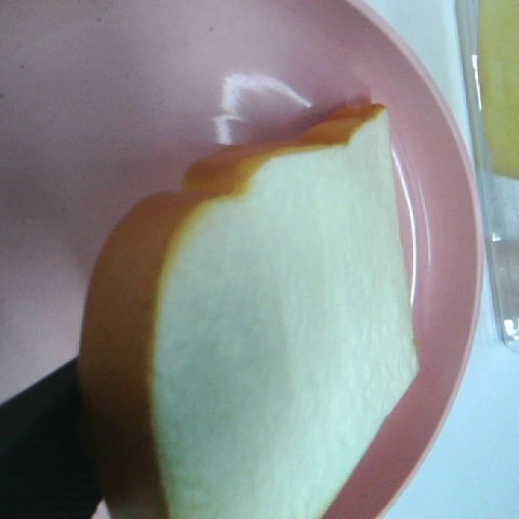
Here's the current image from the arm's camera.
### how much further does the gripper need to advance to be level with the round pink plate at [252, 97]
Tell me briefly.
Estimated 0.084m.

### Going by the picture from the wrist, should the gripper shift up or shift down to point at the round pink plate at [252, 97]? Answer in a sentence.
Camera frame says up.

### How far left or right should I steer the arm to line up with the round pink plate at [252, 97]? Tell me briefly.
About 0.027m to the left, I think.

